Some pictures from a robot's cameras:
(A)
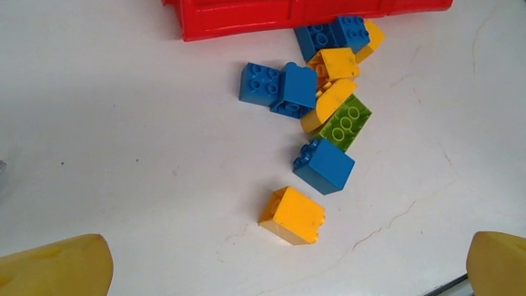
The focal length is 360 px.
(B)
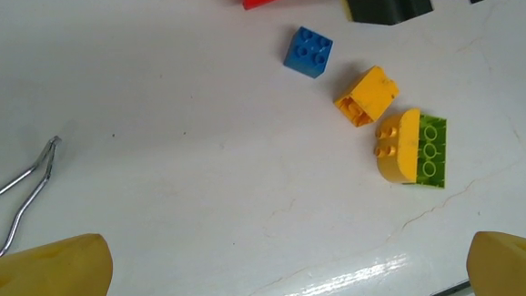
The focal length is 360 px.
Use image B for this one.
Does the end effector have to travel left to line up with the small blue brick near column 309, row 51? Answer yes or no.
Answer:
no
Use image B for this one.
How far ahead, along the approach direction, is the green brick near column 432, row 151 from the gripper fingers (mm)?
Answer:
204 millimetres more.
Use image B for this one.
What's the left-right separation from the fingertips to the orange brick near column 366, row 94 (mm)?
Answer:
Best guess: 66 millimetres right.
